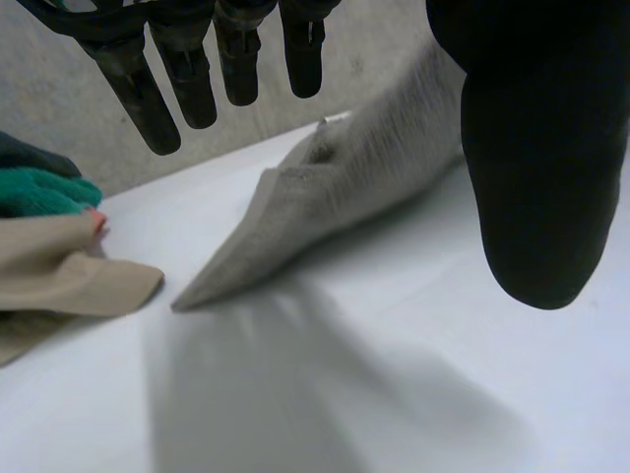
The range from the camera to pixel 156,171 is 627 millimeters.
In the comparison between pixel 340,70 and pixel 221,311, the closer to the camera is pixel 221,311.
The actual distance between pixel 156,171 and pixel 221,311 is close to 476 millimeters.
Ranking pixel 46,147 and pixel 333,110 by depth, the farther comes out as pixel 333,110.
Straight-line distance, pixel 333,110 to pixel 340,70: 73 millimeters.
